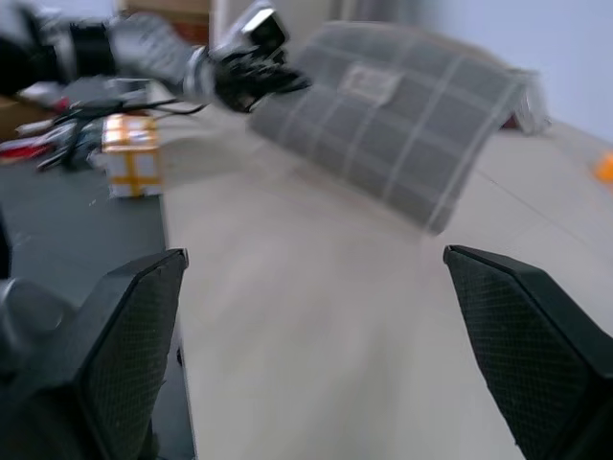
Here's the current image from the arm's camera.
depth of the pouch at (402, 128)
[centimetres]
The depth is 37.4 cm.
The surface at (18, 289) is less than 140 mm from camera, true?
no
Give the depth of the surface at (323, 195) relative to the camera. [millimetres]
Estimated at 404 mm.
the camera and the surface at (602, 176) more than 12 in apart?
yes
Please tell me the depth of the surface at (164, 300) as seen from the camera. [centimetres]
8.6 cm from the camera.
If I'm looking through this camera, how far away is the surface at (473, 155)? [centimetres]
I'd say 34.6 cm.
